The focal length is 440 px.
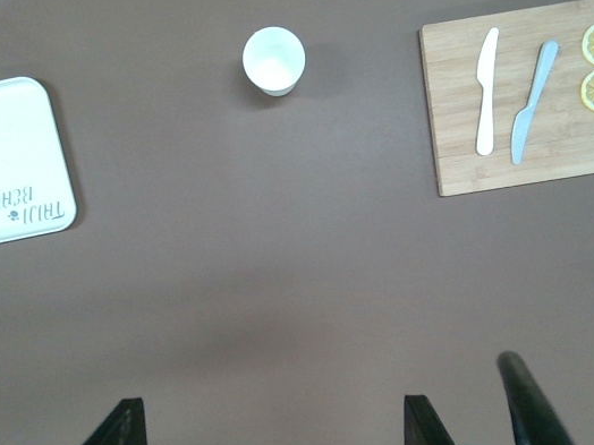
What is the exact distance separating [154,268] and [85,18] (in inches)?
14.38

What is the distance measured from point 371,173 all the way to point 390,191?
0.038 m

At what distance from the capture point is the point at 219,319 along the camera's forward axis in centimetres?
65.1

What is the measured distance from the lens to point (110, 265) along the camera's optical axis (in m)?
0.647

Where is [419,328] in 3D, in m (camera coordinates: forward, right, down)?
(0.649, 0.185, 0.160)

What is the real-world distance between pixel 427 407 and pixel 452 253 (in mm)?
543

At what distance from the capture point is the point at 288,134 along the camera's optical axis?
635mm

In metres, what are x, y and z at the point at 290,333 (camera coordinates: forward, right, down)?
(0.651, -0.009, 0.167)

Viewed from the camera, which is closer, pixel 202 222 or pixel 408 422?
pixel 408 422

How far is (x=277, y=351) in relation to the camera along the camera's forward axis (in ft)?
2.142

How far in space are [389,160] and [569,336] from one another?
0.385 metres

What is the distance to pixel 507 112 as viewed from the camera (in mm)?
618

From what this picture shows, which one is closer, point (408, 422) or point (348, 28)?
point (408, 422)

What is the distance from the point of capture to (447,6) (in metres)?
0.622

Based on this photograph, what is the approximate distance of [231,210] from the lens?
25.24 inches

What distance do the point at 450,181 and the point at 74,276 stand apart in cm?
56.8

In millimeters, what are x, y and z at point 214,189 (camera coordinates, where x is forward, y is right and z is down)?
(640, -119, -47)

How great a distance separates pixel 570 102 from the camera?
61.6cm

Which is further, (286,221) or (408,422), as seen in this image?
(286,221)

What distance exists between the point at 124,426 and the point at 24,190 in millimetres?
622

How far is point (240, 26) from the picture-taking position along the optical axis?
62.7 centimetres
